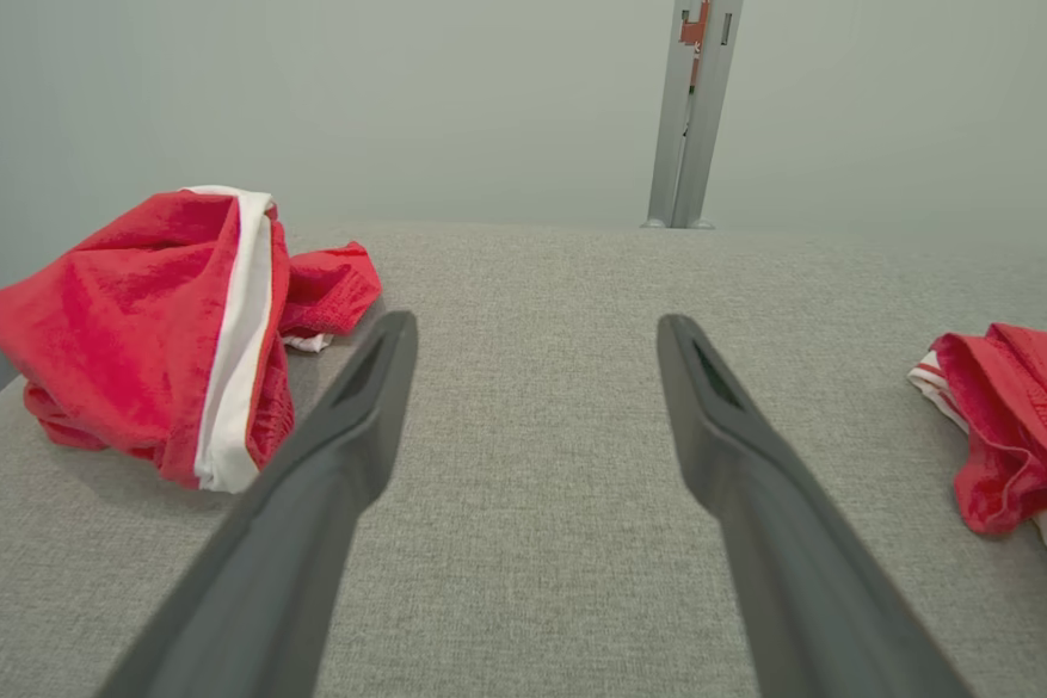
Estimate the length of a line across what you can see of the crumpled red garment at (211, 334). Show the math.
Real span ≈ 18.9 cm
Edge pixels: (45, 431), (362, 247)
Apparent span = √((362 − 45)² + (431 − 247)²) = 367 px
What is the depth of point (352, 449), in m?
0.08
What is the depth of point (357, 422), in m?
0.08
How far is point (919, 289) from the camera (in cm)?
37.8
